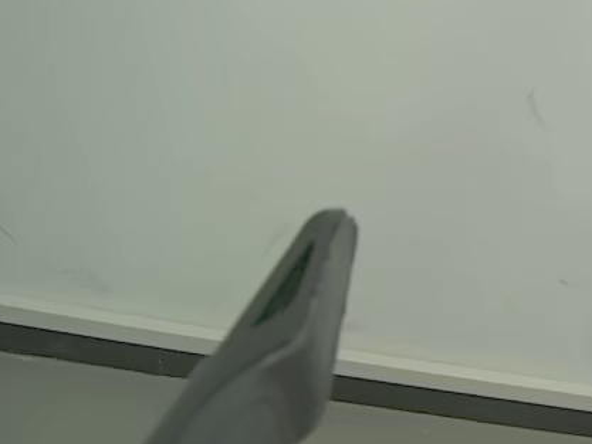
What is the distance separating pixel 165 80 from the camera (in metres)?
0.612

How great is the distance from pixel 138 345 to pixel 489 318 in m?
0.358

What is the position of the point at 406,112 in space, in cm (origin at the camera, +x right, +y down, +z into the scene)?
(9.2, -9.2, 57.7)

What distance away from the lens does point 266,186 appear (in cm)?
64.6

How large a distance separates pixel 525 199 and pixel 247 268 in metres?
0.273

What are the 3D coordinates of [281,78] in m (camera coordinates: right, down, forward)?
(-0.011, -0.119, 0.588)

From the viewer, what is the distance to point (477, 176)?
59.5cm

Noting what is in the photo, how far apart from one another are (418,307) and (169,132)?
0.281 m

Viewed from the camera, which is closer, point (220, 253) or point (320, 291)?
point (320, 291)

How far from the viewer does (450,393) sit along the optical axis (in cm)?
73.5

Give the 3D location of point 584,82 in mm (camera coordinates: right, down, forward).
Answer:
(232, -114, 526)

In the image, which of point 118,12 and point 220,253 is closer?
point 118,12

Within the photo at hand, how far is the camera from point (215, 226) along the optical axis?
2.238 feet

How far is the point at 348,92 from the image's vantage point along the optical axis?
22.86 inches

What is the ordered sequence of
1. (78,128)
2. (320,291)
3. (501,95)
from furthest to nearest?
(78,128) → (501,95) → (320,291)

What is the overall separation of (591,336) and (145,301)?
1.468ft

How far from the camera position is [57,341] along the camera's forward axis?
789 millimetres

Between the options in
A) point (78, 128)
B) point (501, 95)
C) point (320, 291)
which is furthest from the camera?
point (78, 128)

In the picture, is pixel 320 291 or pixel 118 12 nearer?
pixel 320 291

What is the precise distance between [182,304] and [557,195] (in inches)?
15.17

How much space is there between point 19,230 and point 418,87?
40.7cm

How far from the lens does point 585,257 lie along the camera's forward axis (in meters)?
0.615

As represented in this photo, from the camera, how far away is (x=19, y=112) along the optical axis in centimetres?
66.0
